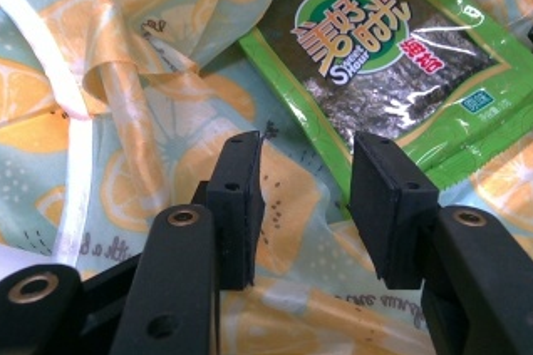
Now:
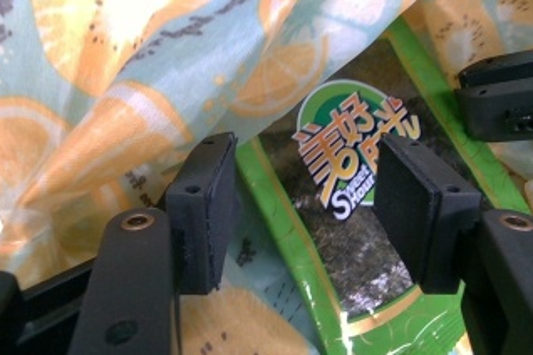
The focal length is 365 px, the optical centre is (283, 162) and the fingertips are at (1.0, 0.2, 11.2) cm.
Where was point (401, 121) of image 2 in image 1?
[391, 9]
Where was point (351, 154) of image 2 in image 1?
[345, 39]
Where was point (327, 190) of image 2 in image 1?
[325, 65]
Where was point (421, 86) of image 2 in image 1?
out of view
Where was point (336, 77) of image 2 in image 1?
out of view
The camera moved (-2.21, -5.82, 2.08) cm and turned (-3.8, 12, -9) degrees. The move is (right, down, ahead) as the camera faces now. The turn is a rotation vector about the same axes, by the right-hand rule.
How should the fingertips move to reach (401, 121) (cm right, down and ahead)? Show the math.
Match in image 1: (391, 9)
Lens distortion: small
With the camera's turn undone = (391, 9) rotated by (3.8, -12, 9) degrees = (338, 0)
Disparity in y = 0 − 121 = -121 px
Pixels from centre = 0 − 162 = -162 px
Depth = (focal length × move down − pixels from centre × move ahead) / disparity = (365 × (-5.82) − (-162) × 2.08) / (-121) = (-2124.3 − (-336.96)) / (-121) = -1787.34 / (-121) = 14.8 cm
Right of the camera = (x − centre x) × depth / focal length = (401 − 283) × 14.8 / 365 = 4.8 cm
Down from the camera = (y − centre y) × depth / focal length = (121 − 162) × 14.8 / 365 = -1.7 cm
Offset = (right, down, depth) − fingertips = (4.8, -1.7, 14.8) − (1.0, 0.2, 11.2) = (3.8, -1.9, 3.6) cm
If I closed now, would that point be between the fingertips? no
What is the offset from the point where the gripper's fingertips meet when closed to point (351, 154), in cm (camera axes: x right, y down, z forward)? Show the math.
Match in image 1: (345, 39)
Lens distortion: small
With the camera's turn undone = (345, 39) rotated by (3.8, -12, 9) degrees = (289, 19)
Disparity in y = 19 − 154 = -135 px
Pixels from centre = 19 − 162 = -143 px
Depth = (focal length × move down − pixels from centre × move ahead) / disparity = (365 × (-5.82) − (-143) × 2.08) / (-135) = (-2124.3 − (-297.44)) / (-135) = -1826.86 / (-135) = 13.5 cm
Right of the camera = (x − centre x) × depth / focal length = (351 − 283) × 13.5 / 365 = 2.5 cm
Down from the camera = (y − centre y) × depth / focal length = (154 − 162) × 13.5 / 365 = -0.3 cm
Offset = (right, down, depth) − fingertips = (2.5, -0.3, 13.5) − (1.0, 0.2, 11.2) = (1.5, -0.5, 2.3) cm
If I closed now, would that point be between the fingertips? no
